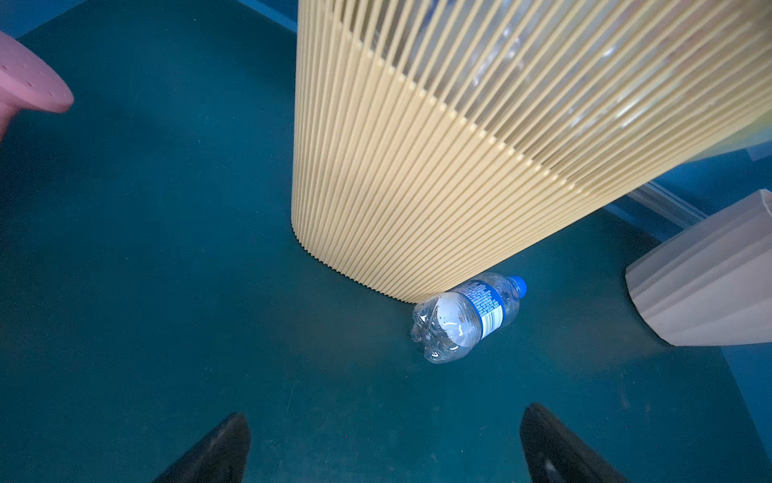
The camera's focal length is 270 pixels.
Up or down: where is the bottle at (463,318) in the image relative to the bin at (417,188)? down
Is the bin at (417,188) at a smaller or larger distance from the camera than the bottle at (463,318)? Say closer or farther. closer
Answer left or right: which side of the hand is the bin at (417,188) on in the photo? right
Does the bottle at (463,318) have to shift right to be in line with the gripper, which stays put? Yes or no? No.
